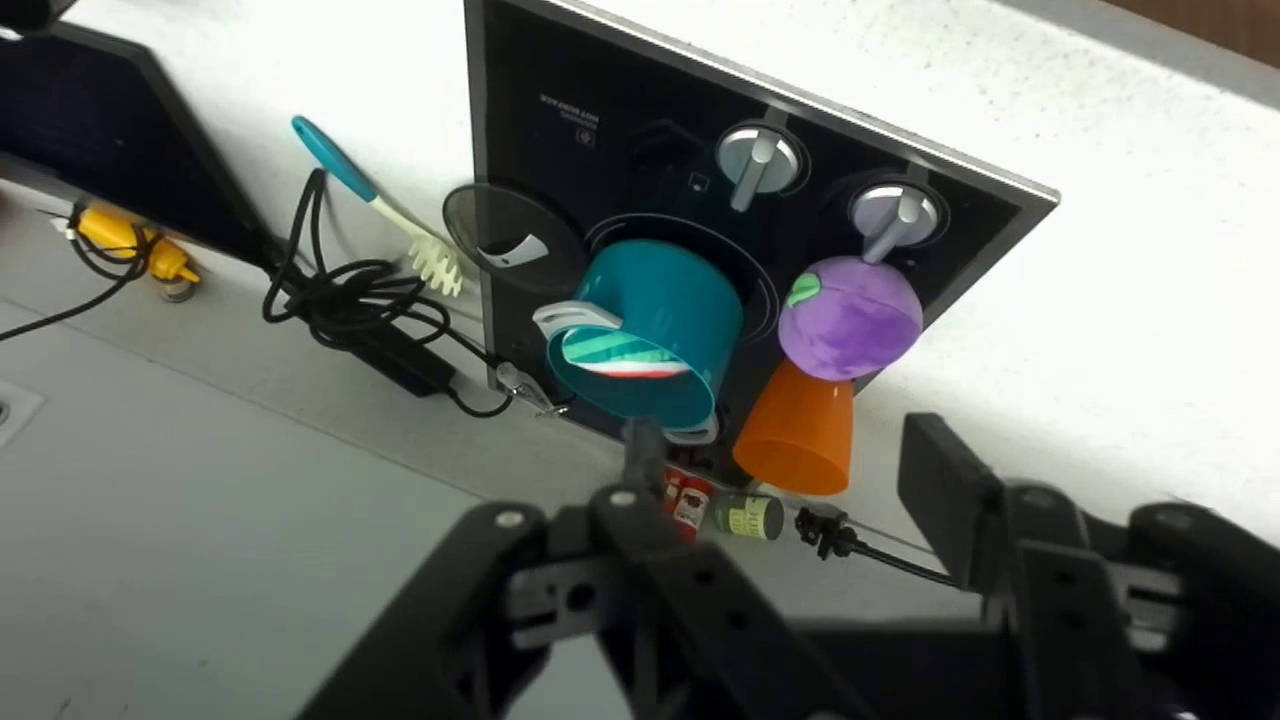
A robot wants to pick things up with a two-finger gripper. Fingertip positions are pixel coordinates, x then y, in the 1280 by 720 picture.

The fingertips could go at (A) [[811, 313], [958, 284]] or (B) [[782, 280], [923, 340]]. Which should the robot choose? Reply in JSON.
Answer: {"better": "B", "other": "finger_hits_object"}

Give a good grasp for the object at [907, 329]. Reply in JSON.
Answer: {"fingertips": [[791, 270], [925, 336]]}

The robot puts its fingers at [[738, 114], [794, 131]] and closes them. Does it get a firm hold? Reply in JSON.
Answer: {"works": false, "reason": "misses"}

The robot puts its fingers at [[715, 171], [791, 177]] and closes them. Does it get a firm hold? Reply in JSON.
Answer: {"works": true}

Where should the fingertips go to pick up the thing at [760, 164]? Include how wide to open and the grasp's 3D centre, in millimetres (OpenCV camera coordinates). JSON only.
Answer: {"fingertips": [[723, 162], [782, 184]], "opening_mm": 32, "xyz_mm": [57, -96, 375]}

